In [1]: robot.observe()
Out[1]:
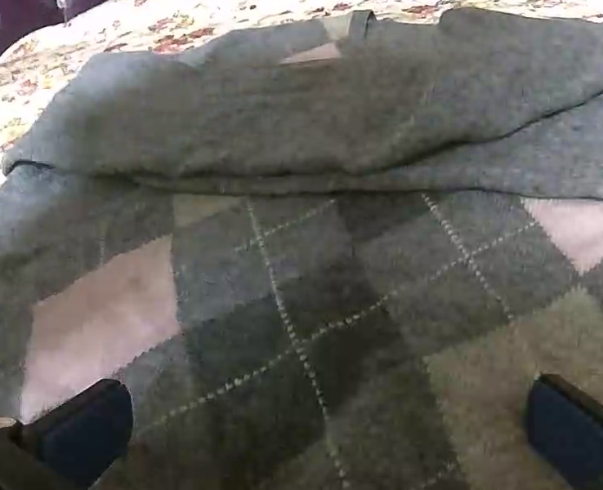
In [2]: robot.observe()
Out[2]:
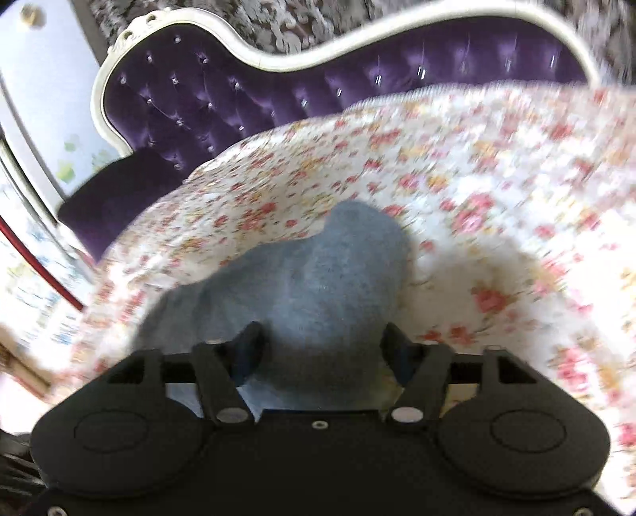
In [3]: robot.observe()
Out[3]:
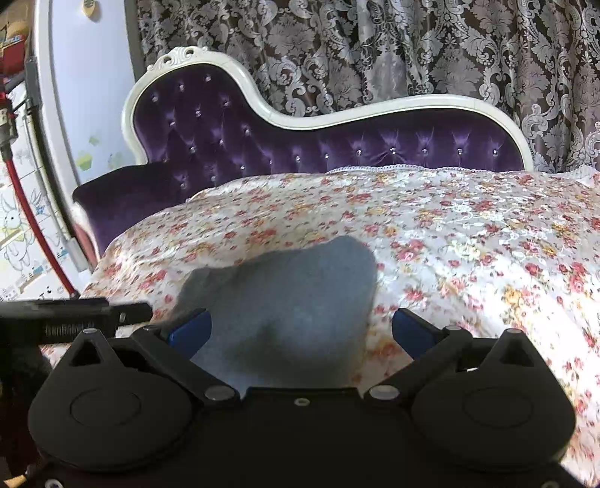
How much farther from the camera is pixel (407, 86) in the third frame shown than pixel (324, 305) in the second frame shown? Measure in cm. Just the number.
47.4

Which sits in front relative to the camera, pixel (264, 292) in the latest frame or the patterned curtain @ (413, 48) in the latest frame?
pixel (264, 292) in the latest frame

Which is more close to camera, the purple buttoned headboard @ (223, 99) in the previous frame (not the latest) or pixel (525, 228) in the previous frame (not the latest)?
pixel (525, 228) in the previous frame (not the latest)

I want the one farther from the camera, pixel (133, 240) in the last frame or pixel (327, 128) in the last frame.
pixel (327, 128) in the last frame

